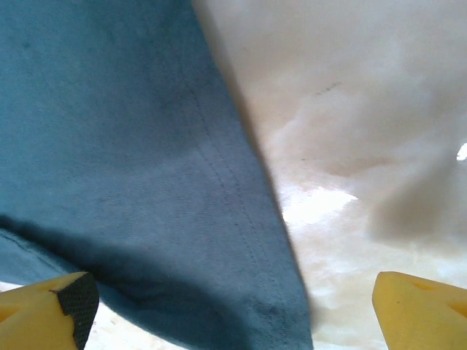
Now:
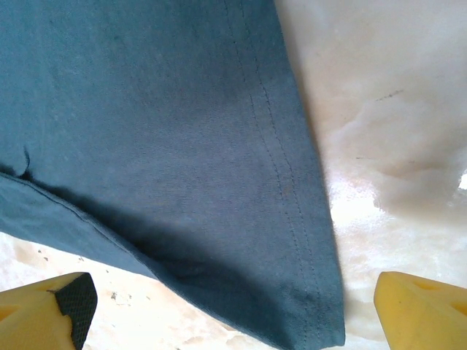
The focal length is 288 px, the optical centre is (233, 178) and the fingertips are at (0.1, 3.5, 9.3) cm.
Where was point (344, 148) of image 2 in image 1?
[287, 150]
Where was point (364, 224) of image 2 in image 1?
[319, 229]
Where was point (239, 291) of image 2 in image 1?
[202, 308]
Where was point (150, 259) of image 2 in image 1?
[104, 284]
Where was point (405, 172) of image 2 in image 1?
[353, 171]
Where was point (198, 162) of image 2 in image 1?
[138, 177]
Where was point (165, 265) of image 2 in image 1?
[120, 290]
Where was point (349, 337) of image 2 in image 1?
[320, 346]
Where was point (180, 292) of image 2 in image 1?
[134, 320]
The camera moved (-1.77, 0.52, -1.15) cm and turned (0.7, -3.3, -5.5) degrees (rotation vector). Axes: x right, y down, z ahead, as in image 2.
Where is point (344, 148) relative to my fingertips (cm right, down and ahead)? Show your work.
In image 1: (287, 150)
Lens distortion: small
With the camera's turn undone = (287, 150) rotated by (-0.7, 3.3, 5.5) degrees = (307, 159)
Shift in x = 307 − 344 = -37 px
Pixels from centre = 307 − 233 = 74 px
Depth = (focal length × move right − pixels from centre × move ahead) ÷ shift = (288 × (-1.77) − 74 × (-1.15)) ÷ (-37) = (-509.76 − (-85.1)) ÷ (-37) = -424.66 ÷ (-37) = 11.5 cm
Right of the camera = (x − centre x) × depth ÷ focal length = (344 − 233) × 11.5 ÷ 288 = 4.4 cm
Down from the camera = (y − centre y) × depth ÷ focal length = (148 − 178) × 11.5 ÷ 288 = -1.2 cm
From the fingertips = (right, down, depth) − fingertips = (4.4, -1.2, 11.5) − (0.1, 3.5, 9.3) = (4.3, -4.7, 2.2) cm
Would the fingertips close on that exact spot? no
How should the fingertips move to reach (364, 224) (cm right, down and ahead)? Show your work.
In image 1: (319, 229)
Lens distortion: small
With the camera's turn undone = (319, 229) rotated by (-0.7, 3.3, 5.5) degrees = (332, 243)
Shift in x = 332 − 364 = -32 px
Pixels from centre = 332 − 233 = 99 px
Depth = (focal length × move right − pixels from centre × move ahead) ÷ shift = (288 × (-1.77) − 99 × (-1.15)) ÷ (-32) = (-509.76 − (-113.85)) ÷ (-32) = -395.91 ÷ (-32) = 12.4 cm
Right of the camera = (x − centre x) × depth ÷ focal length = (364 − 233) × 12.4 ÷ 288 = 5.6 cm
Down from the camera = (y − centre y) × depth ÷ focal length = (224 − 178) × 12.4 ÷ 288 = 2.0 cm
From the fingertips = (right, down, depth) − fingertips = (5.6, 2.0, 12.4) − (0.1, 3.5, 9.3) = (5.5, -1.5, 3.1) cm
Would the fingertips close on that exact spot? no
